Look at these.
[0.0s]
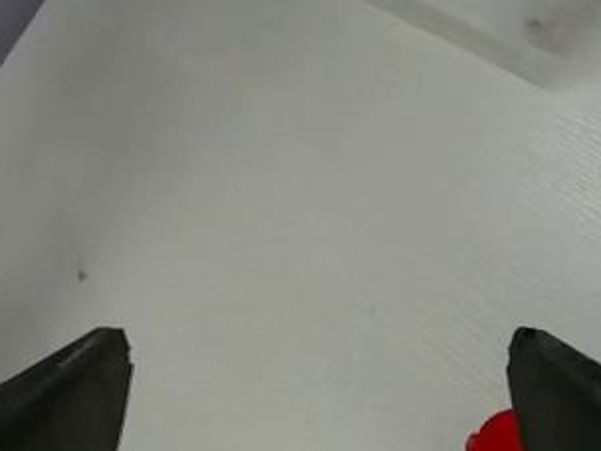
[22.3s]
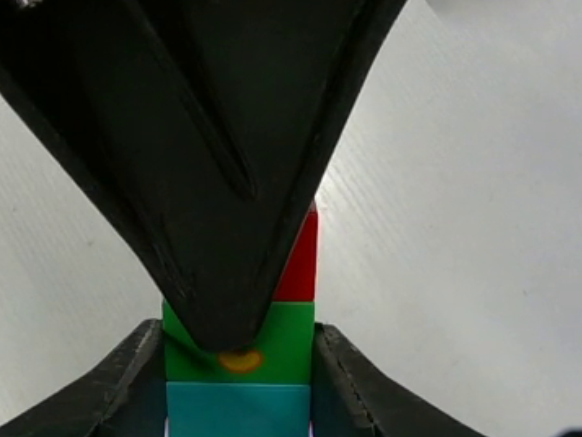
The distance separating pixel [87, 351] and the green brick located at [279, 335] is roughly seventeen centimetres.
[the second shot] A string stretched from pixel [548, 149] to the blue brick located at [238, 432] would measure twenty-six centimetres.
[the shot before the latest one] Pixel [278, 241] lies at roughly forty-seven centimetres from the camera.
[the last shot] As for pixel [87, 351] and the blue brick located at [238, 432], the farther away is pixel [87, 351].
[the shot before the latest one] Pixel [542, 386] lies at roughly twelve centimetres from the camera.
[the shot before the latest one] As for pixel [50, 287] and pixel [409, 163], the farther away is pixel [50, 287].
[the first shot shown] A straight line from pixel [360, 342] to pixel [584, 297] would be twelve centimetres long.
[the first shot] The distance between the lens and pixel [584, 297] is thirty-five centimetres.
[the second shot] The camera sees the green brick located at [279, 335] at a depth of thirteen centimetres.
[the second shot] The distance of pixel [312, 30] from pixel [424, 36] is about twenty-six centimetres.
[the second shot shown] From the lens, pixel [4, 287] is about twenty-eight centimetres away.
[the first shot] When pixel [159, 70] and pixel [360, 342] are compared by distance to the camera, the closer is pixel [360, 342].
